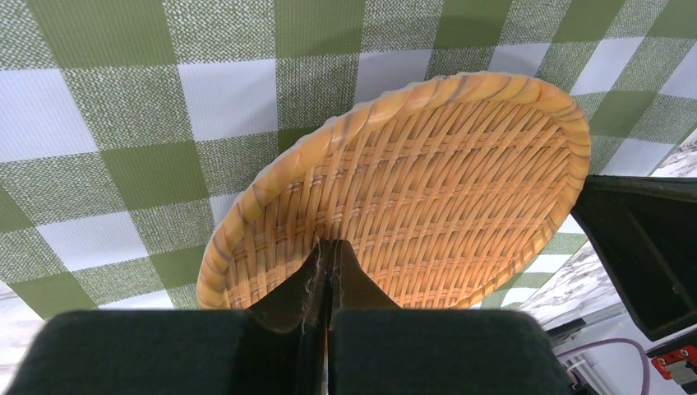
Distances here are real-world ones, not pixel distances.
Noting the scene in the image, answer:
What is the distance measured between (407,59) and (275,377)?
9.9cm

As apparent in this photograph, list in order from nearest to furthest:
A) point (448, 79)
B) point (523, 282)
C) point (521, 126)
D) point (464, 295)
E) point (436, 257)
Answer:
point (448, 79), point (521, 126), point (436, 257), point (464, 295), point (523, 282)

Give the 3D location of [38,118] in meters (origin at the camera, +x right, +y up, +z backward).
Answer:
(-0.078, 0.020, -0.087)

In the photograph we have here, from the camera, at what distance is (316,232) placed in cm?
13.7

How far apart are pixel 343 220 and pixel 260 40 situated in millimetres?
71

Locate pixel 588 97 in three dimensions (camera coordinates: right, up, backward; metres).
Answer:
(0.107, 0.047, -0.159)

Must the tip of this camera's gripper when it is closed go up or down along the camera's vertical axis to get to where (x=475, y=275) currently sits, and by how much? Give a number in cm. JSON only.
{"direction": "down", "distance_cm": 2.4}

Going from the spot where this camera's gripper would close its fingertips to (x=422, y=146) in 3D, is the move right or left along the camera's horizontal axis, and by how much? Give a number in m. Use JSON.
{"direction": "right", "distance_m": 0.032}

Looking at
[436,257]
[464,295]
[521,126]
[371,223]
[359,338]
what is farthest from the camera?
[464,295]

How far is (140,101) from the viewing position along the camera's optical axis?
93 millimetres

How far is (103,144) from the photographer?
0.319ft

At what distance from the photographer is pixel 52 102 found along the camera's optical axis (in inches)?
3.37

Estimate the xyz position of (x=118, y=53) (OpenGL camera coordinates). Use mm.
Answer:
(-55, 35, -83)

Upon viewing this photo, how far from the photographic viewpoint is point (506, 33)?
118mm

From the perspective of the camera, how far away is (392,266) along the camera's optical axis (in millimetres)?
180

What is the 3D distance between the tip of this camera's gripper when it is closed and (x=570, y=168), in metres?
0.110

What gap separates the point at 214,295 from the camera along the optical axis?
0.402ft

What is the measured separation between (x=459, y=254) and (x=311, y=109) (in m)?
0.120

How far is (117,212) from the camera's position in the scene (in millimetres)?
114

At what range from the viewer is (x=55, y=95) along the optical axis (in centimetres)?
8.5

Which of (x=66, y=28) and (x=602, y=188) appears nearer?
(x=66, y=28)

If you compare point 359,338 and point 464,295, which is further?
point 464,295

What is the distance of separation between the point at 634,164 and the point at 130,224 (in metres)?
0.239

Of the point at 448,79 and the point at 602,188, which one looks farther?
the point at 602,188

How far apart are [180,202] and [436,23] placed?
100 millimetres

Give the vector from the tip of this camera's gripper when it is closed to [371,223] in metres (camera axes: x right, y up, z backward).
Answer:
(0.016, 0.010, -0.002)

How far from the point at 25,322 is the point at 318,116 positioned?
0.452ft
